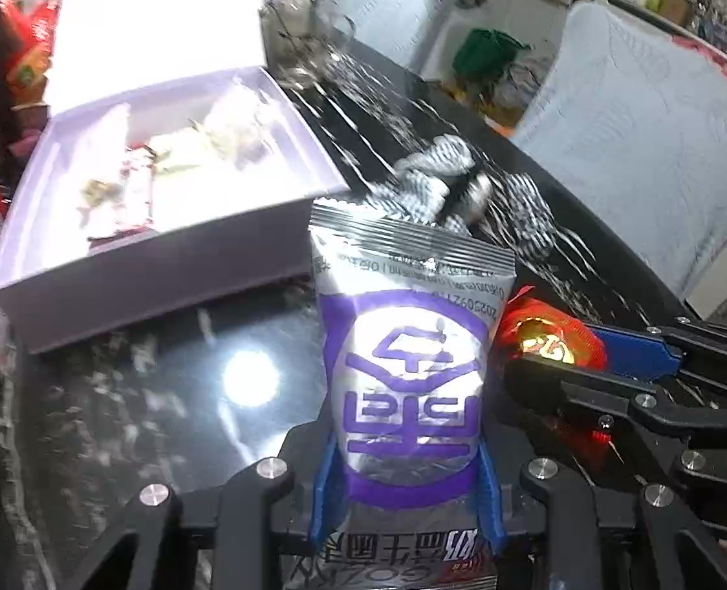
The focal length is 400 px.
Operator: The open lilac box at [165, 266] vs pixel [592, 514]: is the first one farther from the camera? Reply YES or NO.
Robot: YES
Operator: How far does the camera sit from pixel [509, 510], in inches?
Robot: 3 in
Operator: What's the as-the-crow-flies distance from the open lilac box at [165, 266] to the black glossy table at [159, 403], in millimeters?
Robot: 73 mm
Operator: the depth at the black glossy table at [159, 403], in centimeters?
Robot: 18 cm
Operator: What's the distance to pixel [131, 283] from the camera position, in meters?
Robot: 0.19 m
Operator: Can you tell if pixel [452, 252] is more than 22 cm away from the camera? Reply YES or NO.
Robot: NO
